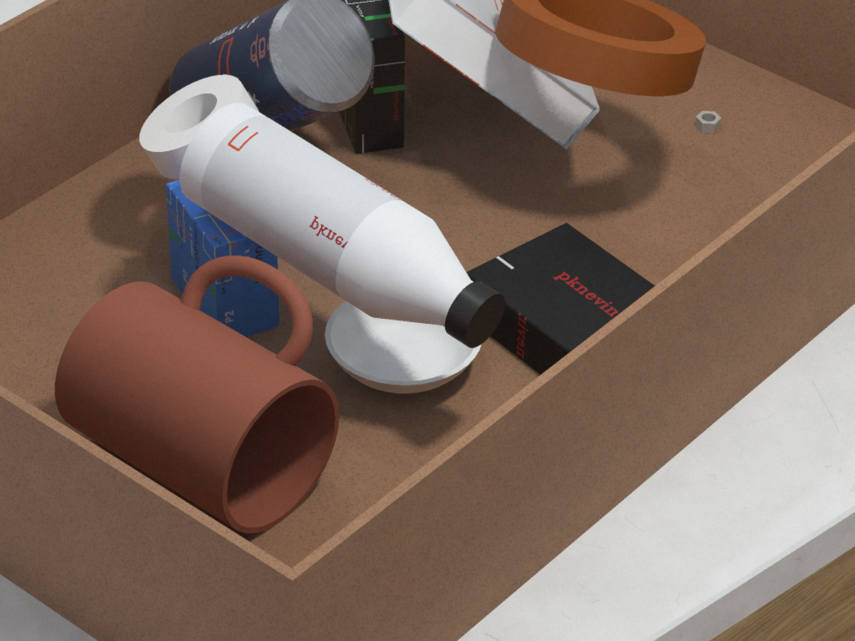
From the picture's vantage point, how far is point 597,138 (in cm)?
153.1

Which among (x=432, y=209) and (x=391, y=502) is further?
(x=432, y=209)

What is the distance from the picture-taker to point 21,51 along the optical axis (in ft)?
4.642

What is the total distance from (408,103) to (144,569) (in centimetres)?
47.9

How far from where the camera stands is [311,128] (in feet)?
5.034

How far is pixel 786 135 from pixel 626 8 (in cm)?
14.7

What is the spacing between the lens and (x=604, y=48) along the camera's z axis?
4.476ft

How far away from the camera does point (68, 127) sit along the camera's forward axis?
4.831 ft

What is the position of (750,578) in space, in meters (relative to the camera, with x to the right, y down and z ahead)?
(0.154, 0.123, 1.258)

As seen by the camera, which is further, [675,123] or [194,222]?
[675,123]

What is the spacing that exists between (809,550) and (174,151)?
386mm

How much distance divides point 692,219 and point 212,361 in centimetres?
34.7

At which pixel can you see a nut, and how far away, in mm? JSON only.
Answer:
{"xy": [708, 122], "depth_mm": 1534}

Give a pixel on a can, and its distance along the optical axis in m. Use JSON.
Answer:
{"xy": [290, 60], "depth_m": 1.402}

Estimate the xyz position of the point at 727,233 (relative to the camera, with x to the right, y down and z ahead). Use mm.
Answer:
(144, -42, 1268)

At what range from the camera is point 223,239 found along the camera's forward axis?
1.343 metres

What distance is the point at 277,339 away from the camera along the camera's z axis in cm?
138.4

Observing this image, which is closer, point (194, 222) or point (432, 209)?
point (194, 222)

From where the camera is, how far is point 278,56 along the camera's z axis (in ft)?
4.590
